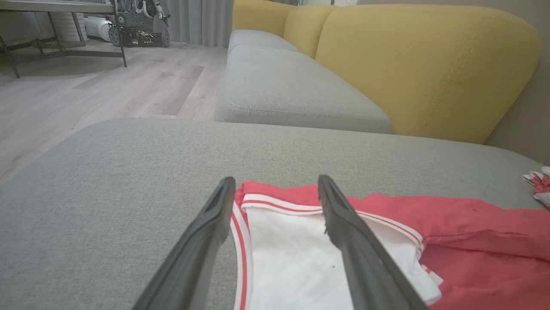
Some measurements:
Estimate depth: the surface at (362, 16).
965 mm
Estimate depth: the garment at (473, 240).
193 mm
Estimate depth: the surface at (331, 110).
626 mm
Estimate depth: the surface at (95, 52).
1782 mm
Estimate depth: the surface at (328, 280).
155 mm
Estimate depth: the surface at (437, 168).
344 mm
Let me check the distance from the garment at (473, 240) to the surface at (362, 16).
1112 mm
